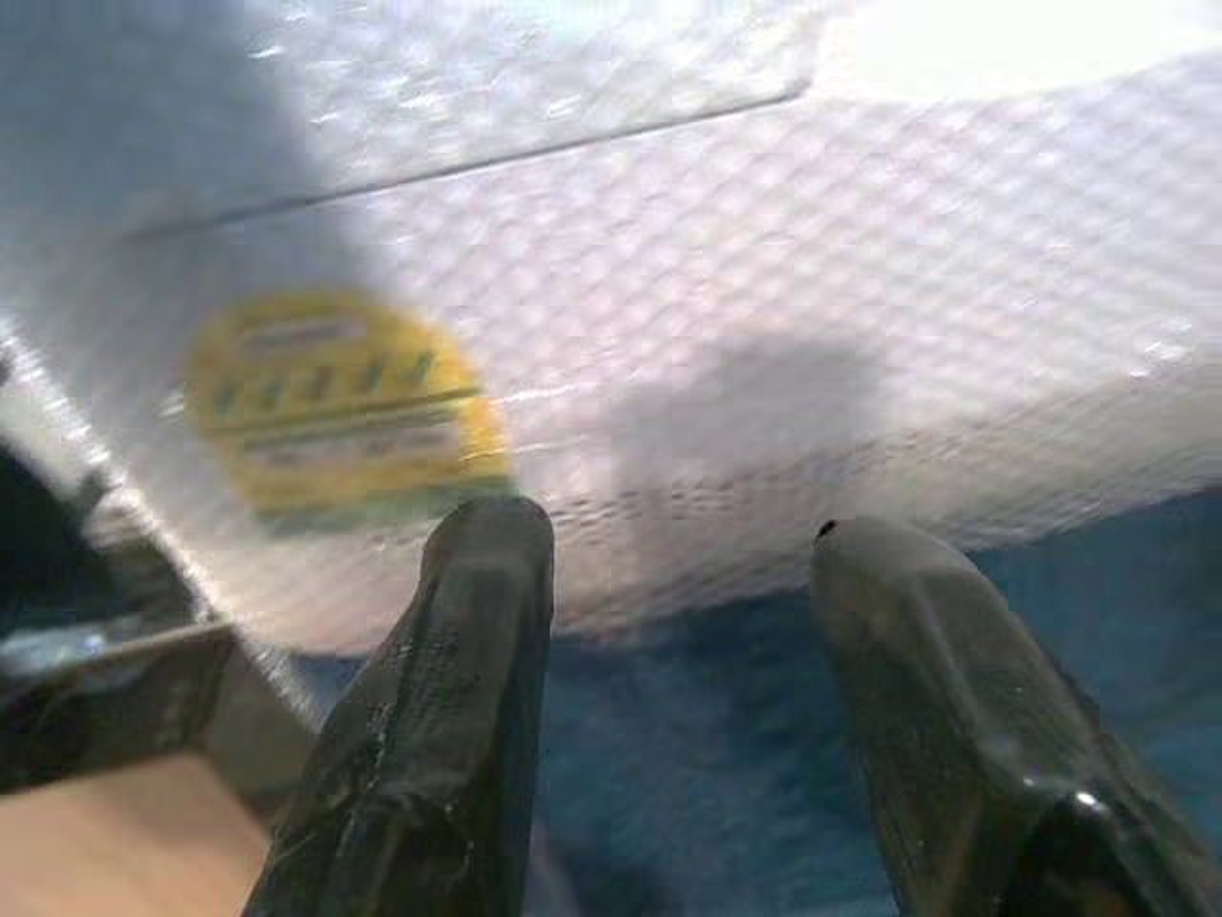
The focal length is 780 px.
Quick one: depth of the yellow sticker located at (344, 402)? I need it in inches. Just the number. 8.1
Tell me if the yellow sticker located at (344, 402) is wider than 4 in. nope
